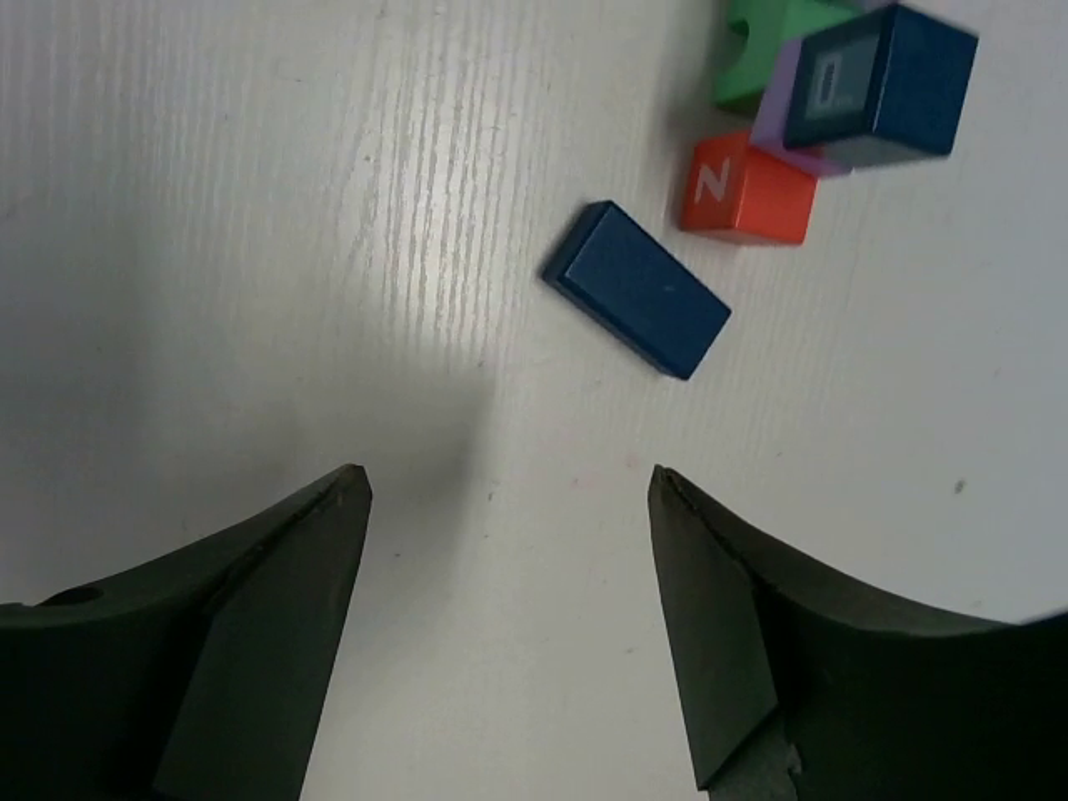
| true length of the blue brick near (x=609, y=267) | 2.4 in |
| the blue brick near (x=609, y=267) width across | 1.2 in |
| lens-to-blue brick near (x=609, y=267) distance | 7.9 in |
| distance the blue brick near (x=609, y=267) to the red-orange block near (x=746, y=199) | 1.8 in |
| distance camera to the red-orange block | 7.7 in |
